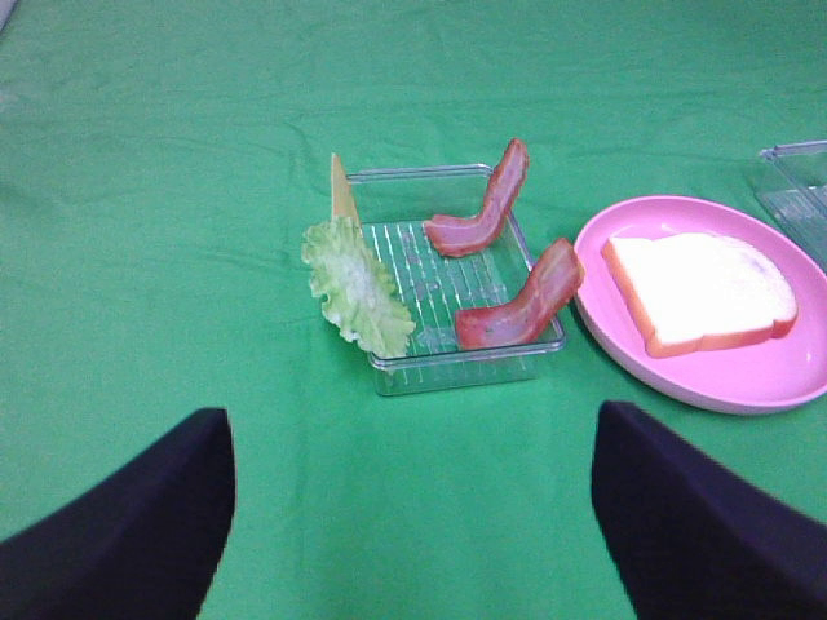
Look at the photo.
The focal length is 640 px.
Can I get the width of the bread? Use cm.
12.9

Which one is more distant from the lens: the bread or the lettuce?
bread

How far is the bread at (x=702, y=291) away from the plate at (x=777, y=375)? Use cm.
7.9

